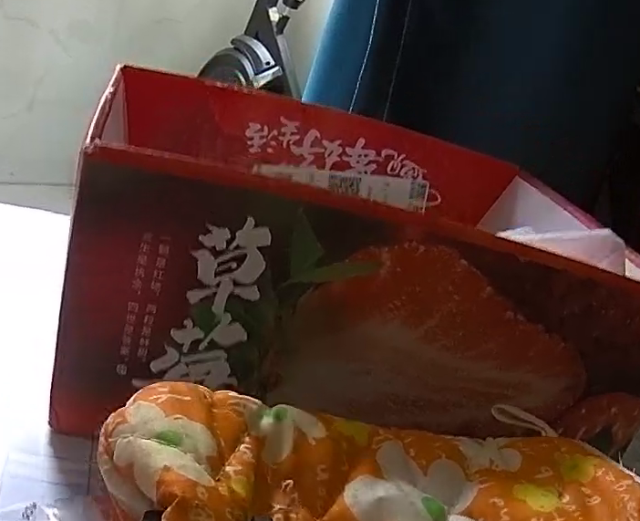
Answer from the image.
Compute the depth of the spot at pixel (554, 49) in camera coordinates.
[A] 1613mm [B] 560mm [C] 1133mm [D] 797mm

[B]

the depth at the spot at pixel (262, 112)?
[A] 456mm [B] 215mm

[A]

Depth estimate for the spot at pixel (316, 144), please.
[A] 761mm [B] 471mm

[B]

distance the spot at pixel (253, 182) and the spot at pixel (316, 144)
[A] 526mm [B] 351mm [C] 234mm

[C]

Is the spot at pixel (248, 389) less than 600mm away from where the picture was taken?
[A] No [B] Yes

[B]

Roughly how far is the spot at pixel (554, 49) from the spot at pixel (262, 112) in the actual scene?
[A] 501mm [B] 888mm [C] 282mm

[C]

